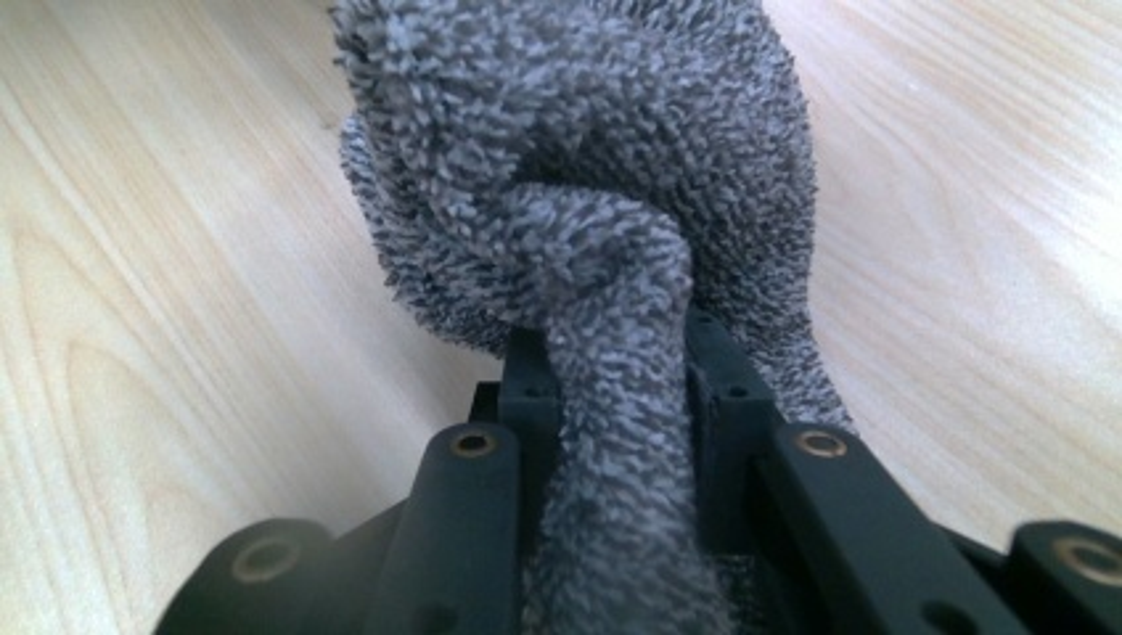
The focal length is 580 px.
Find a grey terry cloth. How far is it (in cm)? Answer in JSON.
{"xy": [578, 165], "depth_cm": 8.2}
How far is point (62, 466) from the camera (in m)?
0.122
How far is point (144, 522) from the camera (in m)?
0.117
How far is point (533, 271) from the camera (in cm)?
8.4
